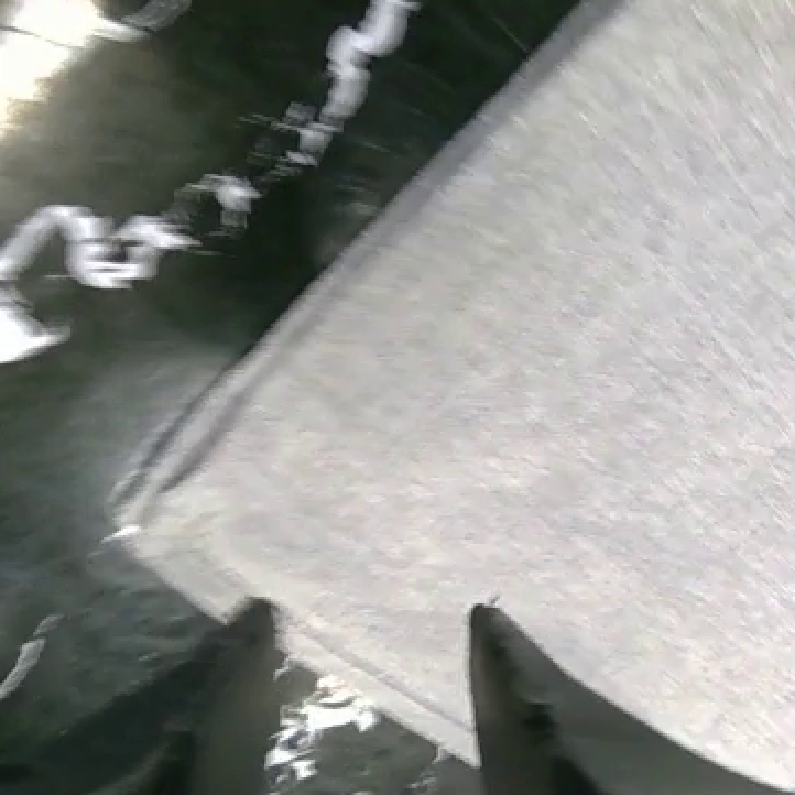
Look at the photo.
* **the fabric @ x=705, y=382 lateral side relative to the gripper:** Right
* **tool tip to the fabric along axis:** 91mm
